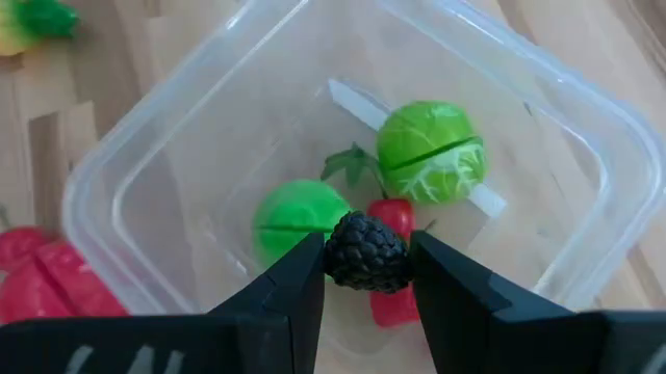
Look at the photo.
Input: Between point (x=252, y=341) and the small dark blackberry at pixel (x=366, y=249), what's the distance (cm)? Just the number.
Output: 5.7
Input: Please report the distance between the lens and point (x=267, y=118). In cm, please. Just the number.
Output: 20.5
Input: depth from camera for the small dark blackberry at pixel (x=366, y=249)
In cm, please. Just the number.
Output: 9.5
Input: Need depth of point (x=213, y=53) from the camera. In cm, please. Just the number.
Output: 21.9
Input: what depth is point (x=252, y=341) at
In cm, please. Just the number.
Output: 4.2
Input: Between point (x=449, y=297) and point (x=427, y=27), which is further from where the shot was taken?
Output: point (x=427, y=27)
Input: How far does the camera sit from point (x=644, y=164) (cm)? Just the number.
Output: 18.3
